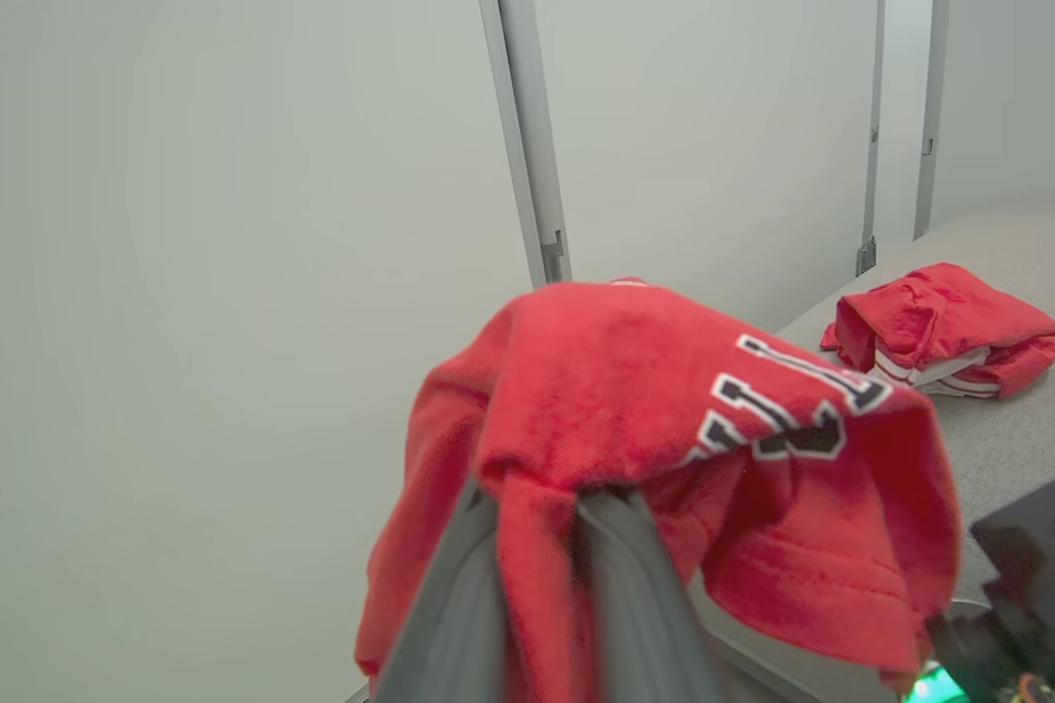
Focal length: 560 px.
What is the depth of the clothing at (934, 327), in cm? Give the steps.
Physical size ≈ 16.2 cm
Endpoints: (852, 295), (1043, 371)
Size in pixels = √((1043 - 852)² + (371 - 295)²) = 206 px
Distance = focal length × physical size / size in pixels = 560 × 16.2 / 206 = 44.0 cm
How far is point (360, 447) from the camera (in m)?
0.59
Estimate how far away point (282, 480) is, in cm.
53.6
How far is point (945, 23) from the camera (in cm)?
119.8
